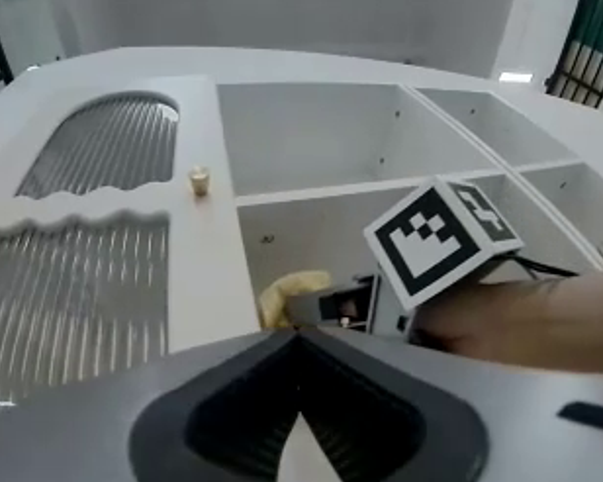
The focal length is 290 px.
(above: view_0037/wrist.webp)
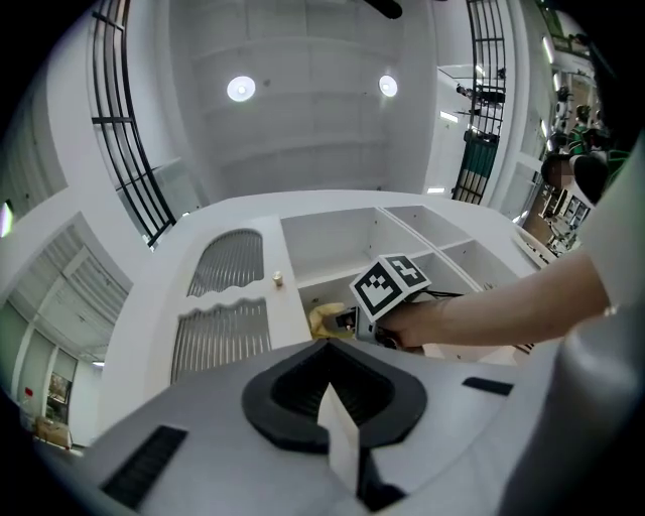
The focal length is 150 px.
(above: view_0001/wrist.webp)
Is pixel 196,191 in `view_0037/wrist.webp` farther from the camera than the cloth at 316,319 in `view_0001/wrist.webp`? no
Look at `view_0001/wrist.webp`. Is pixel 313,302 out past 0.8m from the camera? no
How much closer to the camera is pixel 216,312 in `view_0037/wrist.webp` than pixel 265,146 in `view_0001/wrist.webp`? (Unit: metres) 2.430m
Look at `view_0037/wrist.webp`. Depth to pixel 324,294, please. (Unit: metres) 0.246m
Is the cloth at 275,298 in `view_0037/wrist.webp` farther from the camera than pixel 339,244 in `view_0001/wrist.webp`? no
